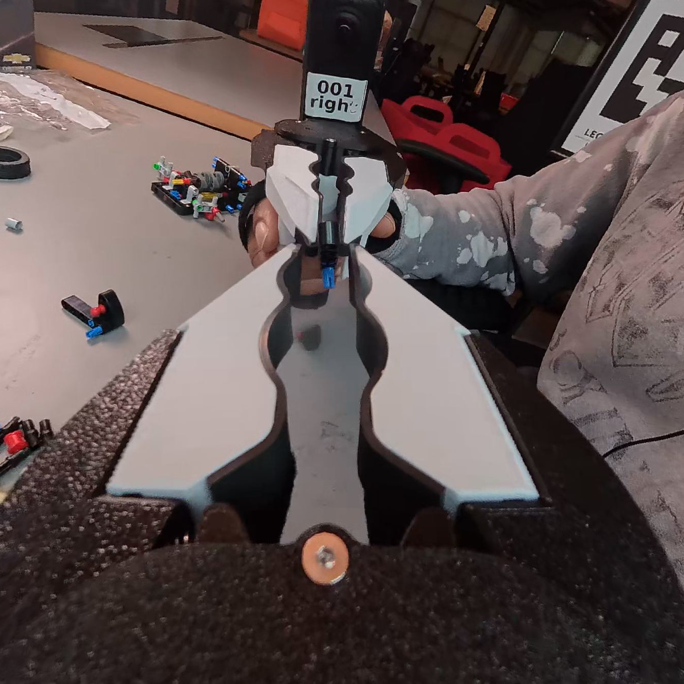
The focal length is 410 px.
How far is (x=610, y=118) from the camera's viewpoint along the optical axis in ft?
2.183

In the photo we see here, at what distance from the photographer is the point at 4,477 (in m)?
0.187

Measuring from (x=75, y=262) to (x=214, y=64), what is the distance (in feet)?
2.761

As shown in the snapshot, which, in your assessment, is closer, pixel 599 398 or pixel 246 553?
pixel 246 553

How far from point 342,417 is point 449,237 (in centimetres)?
21.8

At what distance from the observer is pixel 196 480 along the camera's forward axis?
6.7cm

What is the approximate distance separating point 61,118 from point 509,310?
0.569m

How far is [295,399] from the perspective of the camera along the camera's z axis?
0.916 ft

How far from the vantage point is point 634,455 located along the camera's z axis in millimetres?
233

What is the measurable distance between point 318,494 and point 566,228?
0.319 metres

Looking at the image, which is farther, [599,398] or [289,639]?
[599,398]

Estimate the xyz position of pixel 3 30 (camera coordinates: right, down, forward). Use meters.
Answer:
(-0.441, -0.406, 0.478)

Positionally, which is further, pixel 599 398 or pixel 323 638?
pixel 599 398

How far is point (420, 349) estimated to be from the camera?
0.304 feet

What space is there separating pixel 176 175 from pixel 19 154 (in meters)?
0.138

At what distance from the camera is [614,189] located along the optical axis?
0.337 metres

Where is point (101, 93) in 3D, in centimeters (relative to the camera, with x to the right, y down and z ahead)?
(-37.1, -38.4, 58.2)

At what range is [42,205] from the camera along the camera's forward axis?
0.337 metres

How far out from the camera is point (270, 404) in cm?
7.9

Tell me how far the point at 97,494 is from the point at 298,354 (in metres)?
0.249

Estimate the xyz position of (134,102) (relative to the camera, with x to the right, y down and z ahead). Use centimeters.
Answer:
(-32.9, -38.1, 60.2)
